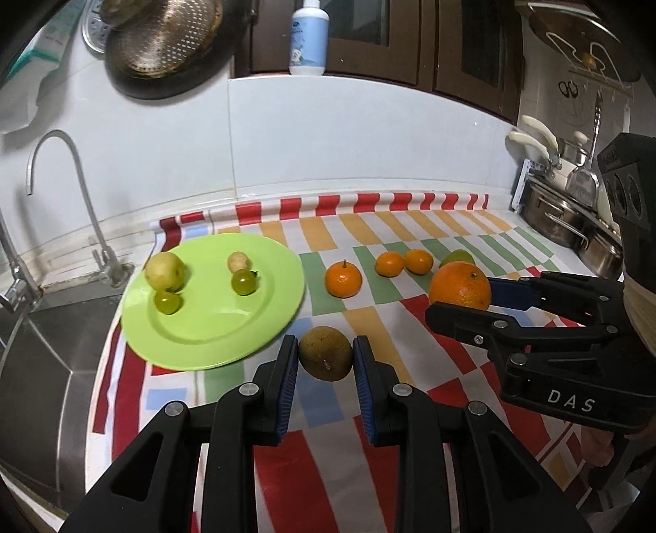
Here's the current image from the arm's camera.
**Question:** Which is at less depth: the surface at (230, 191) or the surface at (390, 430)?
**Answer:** surface at (390, 430)

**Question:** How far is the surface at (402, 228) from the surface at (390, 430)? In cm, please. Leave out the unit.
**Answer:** 39.0

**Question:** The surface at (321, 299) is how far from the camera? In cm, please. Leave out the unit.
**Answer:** 27.4

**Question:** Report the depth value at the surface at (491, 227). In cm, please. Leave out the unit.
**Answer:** 45.7

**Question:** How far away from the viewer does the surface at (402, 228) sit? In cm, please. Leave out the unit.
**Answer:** 41.3

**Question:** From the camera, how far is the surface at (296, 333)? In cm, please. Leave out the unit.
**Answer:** 23.5

